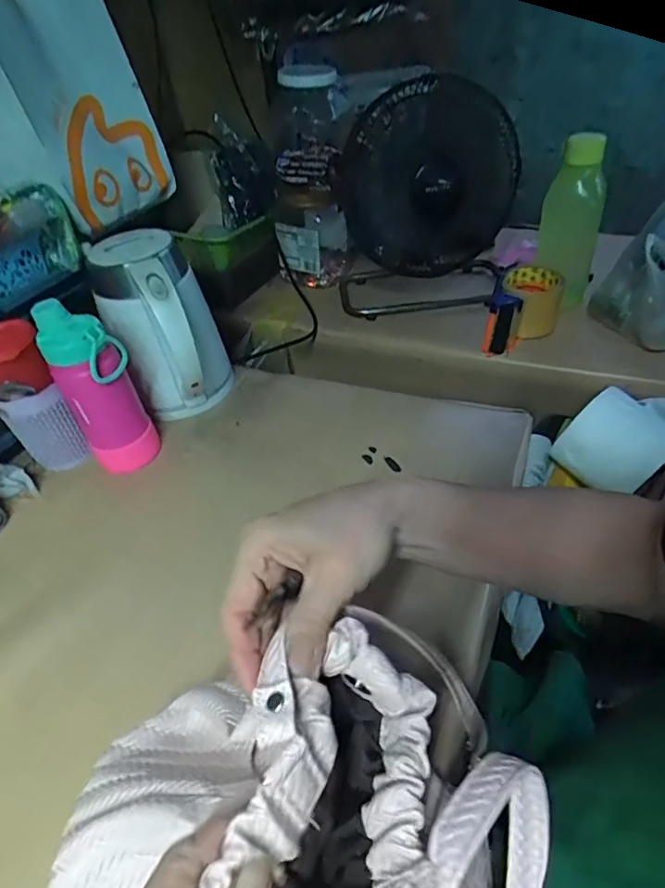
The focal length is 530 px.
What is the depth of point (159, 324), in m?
0.604
